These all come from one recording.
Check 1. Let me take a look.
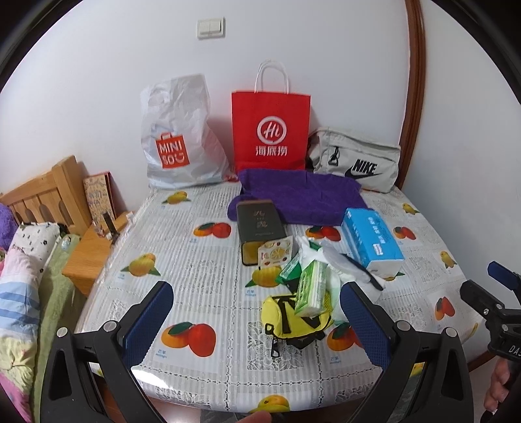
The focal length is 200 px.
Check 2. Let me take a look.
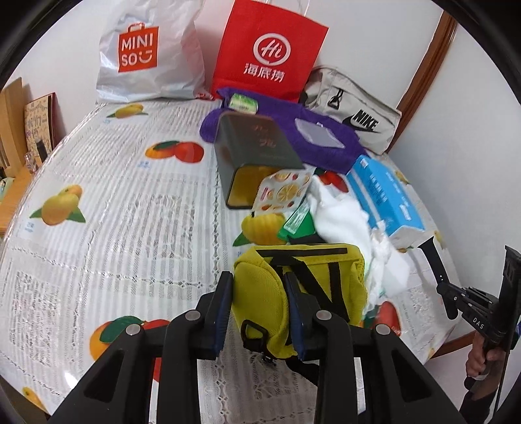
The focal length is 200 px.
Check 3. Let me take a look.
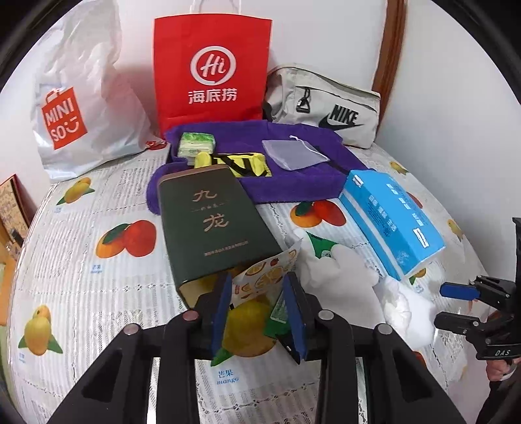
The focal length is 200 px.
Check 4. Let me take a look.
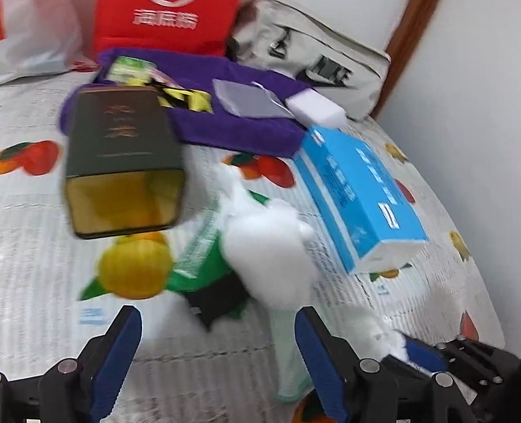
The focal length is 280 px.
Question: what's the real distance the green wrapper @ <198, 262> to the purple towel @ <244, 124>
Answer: approx 161 millimetres

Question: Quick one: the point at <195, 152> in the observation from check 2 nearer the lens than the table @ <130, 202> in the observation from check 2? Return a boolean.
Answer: False

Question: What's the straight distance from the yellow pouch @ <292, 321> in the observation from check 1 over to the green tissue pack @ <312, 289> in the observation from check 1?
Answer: The distance is about 60 millimetres.

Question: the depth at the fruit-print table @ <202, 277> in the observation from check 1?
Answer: It's about 340 millimetres away.

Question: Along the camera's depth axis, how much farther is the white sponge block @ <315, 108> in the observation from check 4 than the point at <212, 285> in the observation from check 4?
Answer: The white sponge block @ <315, 108> in the observation from check 4 sits 191 millimetres further back.

